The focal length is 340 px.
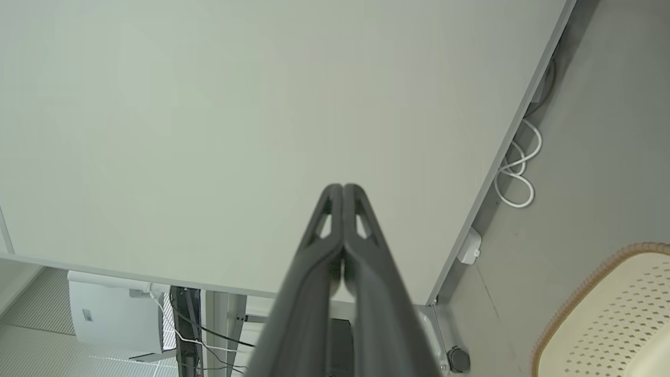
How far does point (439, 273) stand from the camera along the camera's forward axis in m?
0.969

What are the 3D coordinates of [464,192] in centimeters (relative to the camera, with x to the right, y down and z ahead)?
(31.7, 1.0, 82.8)

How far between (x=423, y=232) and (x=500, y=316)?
267mm

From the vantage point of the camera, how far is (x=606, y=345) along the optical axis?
0.448 m

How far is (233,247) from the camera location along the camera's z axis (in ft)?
2.974

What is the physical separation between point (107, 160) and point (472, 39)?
0.822m

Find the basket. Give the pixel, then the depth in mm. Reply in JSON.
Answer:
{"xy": [661, 339], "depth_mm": 422}

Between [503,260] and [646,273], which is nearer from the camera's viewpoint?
[646,273]

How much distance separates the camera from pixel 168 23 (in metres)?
0.621

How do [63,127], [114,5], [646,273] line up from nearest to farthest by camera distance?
[646,273] → [114,5] → [63,127]

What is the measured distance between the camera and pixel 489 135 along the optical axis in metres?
0.748

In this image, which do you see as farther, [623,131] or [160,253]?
[160,253]

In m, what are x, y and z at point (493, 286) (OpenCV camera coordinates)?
(0.396, 0.246, 0.843)

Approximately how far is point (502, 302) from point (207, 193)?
2.460ft

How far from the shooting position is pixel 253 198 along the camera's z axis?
0.827 m

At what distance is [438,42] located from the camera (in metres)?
0.644

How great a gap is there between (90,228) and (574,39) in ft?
3.977

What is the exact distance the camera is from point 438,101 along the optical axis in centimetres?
70.6
